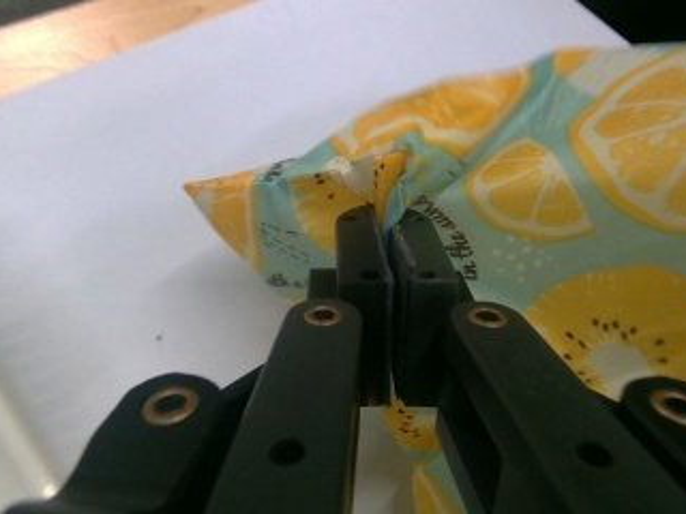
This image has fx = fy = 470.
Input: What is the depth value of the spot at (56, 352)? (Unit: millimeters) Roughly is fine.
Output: 164 millimeters.
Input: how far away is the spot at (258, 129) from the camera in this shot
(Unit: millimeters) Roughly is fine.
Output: It's 224 millimeters away.
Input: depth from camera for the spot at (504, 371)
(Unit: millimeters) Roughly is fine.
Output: It's roughly 64 millimeters from the lens.
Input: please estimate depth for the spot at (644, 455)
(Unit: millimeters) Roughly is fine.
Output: 50 millimeters or so.
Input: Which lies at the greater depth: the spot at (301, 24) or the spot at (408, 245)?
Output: The spot at (301, 24) is further.
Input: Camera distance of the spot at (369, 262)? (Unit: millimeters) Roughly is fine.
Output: 93 millimeters from the camera.
